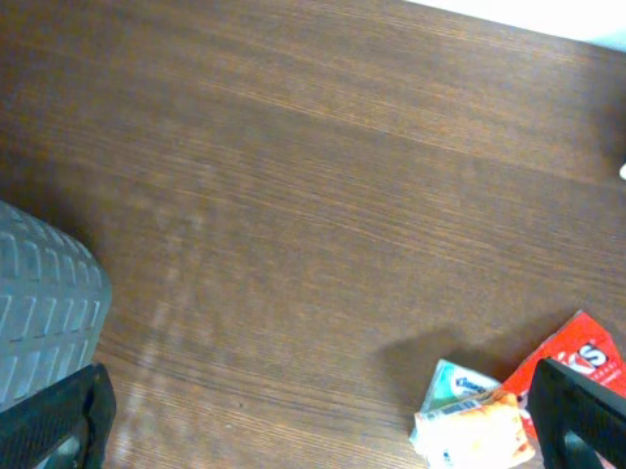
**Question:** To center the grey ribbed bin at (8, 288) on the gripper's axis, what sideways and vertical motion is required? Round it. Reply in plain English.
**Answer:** Move the gripper 7 inches to the left and 2 inches down.

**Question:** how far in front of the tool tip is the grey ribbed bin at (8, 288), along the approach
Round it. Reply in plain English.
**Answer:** Around 5 inches to go.

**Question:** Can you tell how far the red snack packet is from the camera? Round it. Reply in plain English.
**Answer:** Somewhere near 14 inches.

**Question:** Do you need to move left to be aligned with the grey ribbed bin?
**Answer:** Yes

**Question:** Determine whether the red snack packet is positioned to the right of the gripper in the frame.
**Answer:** Yes

